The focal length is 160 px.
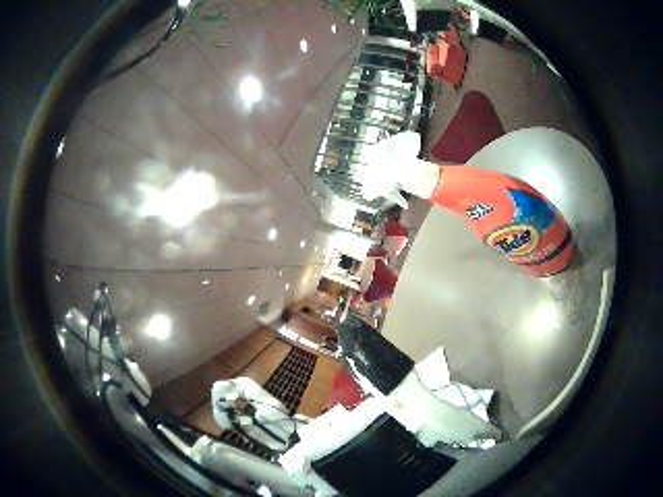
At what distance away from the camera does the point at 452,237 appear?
392 millimetres

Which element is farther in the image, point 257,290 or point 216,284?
point 257,290

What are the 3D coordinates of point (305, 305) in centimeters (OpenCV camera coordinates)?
(-100.9, 254.8, 635.1)

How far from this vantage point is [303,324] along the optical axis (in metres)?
5.304

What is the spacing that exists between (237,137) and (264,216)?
5.289ft

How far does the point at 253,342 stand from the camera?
143.30 inches

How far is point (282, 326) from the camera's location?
5.241m

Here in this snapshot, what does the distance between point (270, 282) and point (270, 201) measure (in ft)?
7.300

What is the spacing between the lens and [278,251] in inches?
158.91

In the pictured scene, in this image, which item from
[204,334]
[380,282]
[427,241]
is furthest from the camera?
[204,334]

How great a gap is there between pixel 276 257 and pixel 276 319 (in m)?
2.695

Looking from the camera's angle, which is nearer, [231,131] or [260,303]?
[231,131]

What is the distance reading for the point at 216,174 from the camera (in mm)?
1733

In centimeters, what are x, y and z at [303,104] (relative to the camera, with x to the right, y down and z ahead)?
(-56.1, -302.5, 264.0)

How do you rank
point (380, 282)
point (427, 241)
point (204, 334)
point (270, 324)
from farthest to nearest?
point (270, 324) > point (204, 334) > point (380, 282) > point (427, 241)

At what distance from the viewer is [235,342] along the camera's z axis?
10.543ft

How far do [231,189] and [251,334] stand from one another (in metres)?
3.989

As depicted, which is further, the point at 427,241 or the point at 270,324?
the point at 270,324

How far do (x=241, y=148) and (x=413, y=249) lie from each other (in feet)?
8.415

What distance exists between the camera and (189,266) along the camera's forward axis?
5.772ft

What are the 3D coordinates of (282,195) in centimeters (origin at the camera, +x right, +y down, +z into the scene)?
(-105.1, -110.8, 337.9)

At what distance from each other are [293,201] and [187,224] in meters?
2.581

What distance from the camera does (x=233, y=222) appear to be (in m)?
2.351
